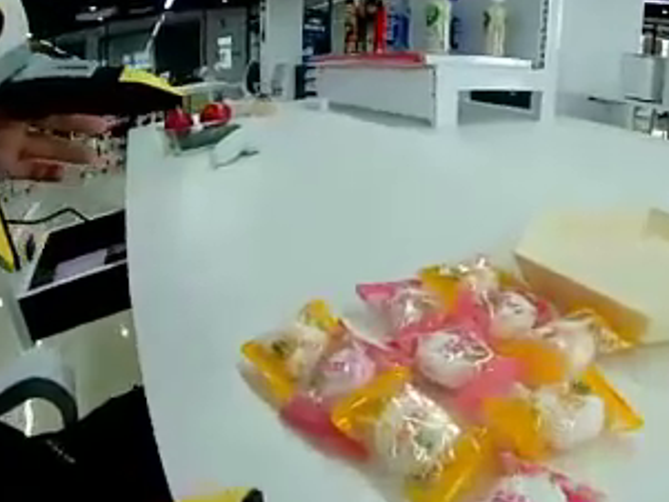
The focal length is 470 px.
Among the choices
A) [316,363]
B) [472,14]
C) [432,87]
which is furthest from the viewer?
[472,14]

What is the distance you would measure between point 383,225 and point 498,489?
1.111 feet

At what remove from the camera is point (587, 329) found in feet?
0.753

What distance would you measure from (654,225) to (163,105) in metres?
0.424

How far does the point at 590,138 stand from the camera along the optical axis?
0.894m

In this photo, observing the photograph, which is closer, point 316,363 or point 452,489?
point 452,489

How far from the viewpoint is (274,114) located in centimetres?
142.3

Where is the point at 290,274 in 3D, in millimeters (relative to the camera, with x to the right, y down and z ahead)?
(-36, 18, 381)

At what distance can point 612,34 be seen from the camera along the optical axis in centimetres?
258.2

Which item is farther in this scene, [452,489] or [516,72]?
[516,72]

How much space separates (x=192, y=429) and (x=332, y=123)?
102.7 centimetres

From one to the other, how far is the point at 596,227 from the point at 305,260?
0.260 metres

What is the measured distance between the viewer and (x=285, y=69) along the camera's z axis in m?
7.123

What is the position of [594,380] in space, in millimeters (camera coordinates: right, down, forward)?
(123, 64, 196)

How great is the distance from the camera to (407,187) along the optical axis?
58.2 cm

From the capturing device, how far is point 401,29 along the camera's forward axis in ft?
3.995

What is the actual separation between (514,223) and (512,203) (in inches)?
2.62

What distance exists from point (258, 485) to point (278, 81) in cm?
752.4

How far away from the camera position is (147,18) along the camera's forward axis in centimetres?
605.1

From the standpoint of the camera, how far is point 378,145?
84.4 cm

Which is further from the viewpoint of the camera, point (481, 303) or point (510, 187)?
point (510, 187)

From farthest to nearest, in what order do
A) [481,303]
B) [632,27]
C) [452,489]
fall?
[632,27]
[481,303]
[452,489]

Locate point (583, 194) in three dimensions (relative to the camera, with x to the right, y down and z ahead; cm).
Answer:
(30.8, -7.6, 52.8)
